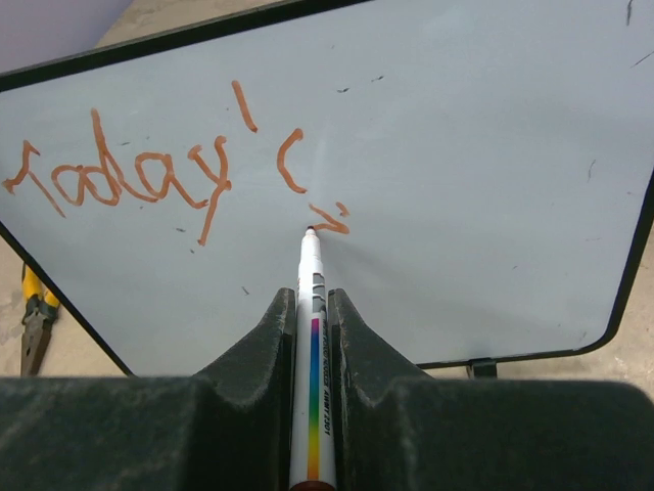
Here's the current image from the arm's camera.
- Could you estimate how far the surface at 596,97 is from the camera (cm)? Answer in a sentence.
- The distance from the camera to the surface at 596,97 is 15.8 centimetres.
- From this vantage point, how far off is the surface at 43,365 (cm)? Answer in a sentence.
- The surface at 43,365 appears at a camera distance of 36.6 centimetres.
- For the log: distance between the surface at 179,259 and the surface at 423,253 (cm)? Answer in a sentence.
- In the real scene, the surface at 179,259 and the surface at 423,253 are separated by 12.1 centimetres, point to point.
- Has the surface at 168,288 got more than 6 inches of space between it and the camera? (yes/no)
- yes
